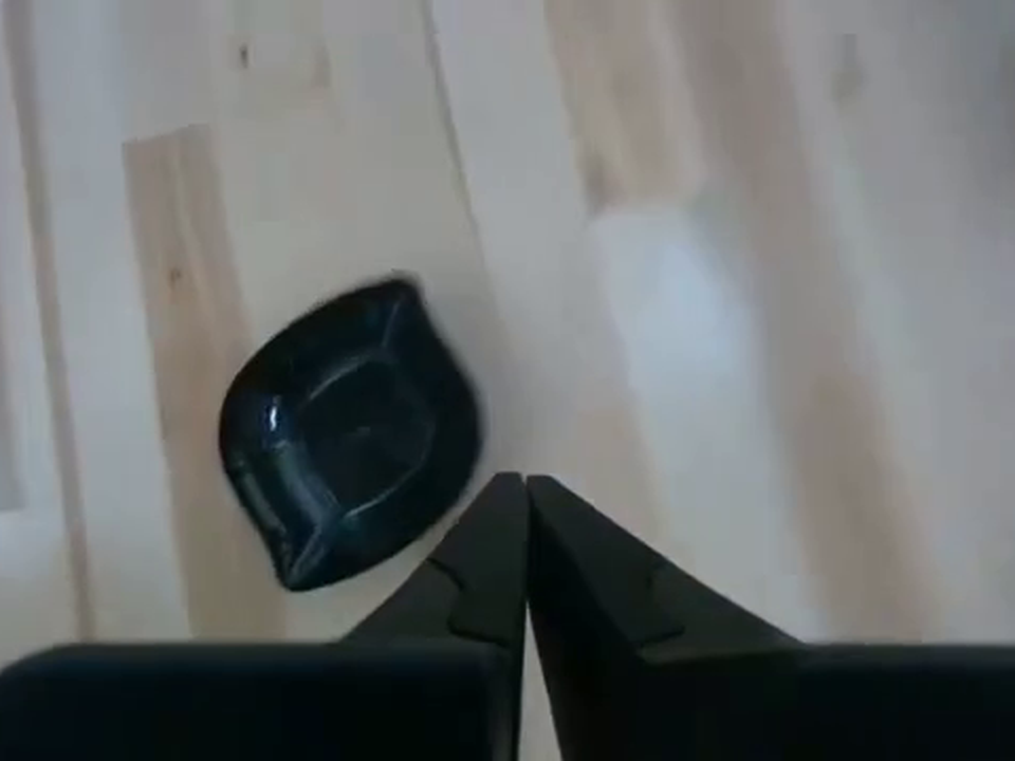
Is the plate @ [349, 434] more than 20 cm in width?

no

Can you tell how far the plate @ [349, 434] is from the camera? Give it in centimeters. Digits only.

23.3

